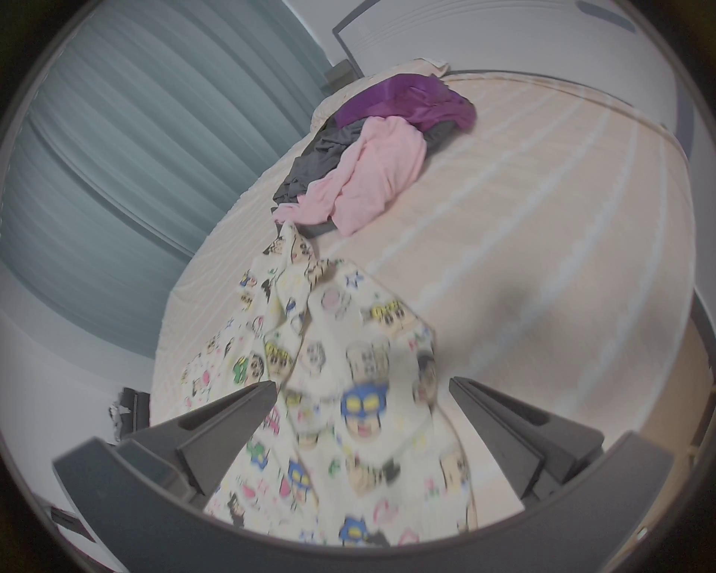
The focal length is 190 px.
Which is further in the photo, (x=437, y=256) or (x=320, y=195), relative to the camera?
(x=320, y=195)

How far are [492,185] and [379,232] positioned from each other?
16.4 centimetres

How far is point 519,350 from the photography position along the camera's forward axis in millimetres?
123

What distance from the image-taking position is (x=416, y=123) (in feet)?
0.792

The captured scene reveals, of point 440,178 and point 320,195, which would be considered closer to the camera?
point 440,178

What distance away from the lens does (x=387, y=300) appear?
197 mm

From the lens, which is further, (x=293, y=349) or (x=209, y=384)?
(x=209, y=384)

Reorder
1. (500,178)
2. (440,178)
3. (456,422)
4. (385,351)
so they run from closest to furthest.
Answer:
(456,422), (385,351), (500,178), (440,178)

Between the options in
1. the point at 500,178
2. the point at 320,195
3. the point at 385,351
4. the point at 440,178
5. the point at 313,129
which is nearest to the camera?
the point at 385,351

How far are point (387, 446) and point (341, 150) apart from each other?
39.7cm

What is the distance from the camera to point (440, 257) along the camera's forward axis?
0.196 meters

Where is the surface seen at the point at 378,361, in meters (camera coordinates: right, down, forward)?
(0.019, 0.069, 0.172)

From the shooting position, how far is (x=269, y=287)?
0.301 m

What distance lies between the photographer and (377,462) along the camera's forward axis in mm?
120

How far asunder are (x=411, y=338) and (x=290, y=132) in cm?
153.6

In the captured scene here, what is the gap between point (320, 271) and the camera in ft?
0.763

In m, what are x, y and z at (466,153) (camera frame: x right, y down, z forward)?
(0.173, -0.213, 0.246)

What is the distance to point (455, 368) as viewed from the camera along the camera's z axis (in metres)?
0.144

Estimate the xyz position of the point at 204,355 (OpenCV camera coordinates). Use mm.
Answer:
(-339, 151, 344)

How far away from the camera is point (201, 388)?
1.043 ft

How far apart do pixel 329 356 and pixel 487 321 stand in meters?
0.149

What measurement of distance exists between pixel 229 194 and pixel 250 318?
132.9 cm

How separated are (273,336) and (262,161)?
140.1 cm
